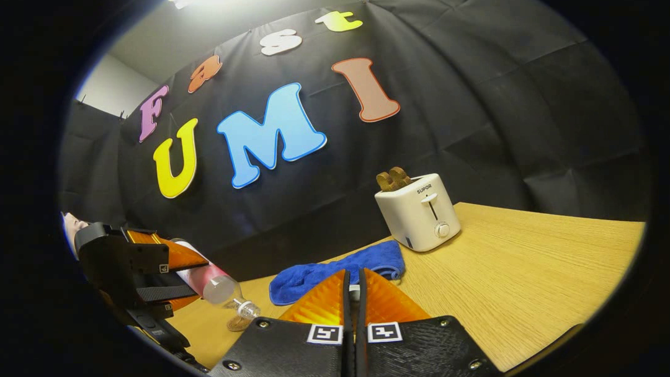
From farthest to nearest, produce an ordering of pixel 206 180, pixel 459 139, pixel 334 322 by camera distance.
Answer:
pixel 206 180, pixel 459 139, pixel 334 322

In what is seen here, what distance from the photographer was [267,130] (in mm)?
632

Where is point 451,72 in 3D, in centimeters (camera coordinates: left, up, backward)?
(-42.1, 49.3, -51.2)

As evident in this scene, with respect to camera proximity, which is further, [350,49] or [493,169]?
[350,49]

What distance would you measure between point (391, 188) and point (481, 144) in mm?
400

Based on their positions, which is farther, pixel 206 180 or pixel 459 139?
pixel 206 180

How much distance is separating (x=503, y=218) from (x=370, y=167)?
0.43 meters

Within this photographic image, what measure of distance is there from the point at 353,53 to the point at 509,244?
0.93m

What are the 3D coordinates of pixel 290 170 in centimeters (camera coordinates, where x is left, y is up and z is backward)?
(14.4, 6.4, -62.2)

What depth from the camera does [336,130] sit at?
628mm

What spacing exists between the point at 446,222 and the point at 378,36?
3.224 ft

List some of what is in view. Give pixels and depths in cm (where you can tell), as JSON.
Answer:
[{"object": "bottle", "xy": [215, 282]}, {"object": "toaster", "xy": [419, 211], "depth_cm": 35.5}]

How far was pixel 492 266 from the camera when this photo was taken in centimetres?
19.6

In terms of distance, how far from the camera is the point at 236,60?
687mm

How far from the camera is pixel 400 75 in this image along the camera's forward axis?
0.65 metres

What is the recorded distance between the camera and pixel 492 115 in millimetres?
449

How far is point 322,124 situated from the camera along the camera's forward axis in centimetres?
63.1

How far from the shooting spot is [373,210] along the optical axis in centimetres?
61.1
